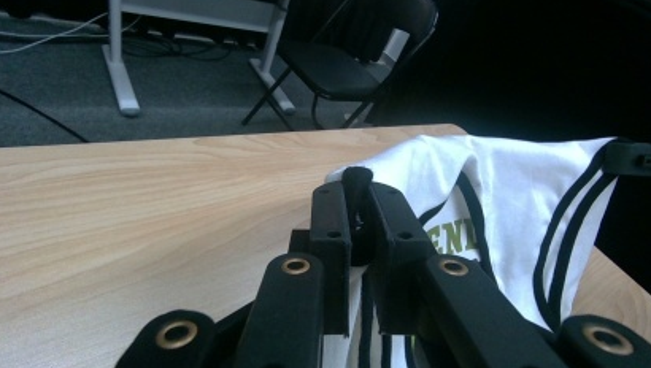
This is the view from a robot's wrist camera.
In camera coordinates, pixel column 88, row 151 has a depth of 28.2 centimetres.
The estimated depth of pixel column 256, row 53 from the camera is 215.7 centimetres.
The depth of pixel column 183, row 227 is 26.5 centimetres.
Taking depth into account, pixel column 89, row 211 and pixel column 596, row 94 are 100.0 centimetres apart.
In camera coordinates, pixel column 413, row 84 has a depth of 125.7 centimetres.
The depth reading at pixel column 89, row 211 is 24.5 centimetres.
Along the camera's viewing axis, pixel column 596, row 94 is 80.1 centimetres out.
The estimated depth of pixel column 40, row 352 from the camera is 17.9 centimetres.
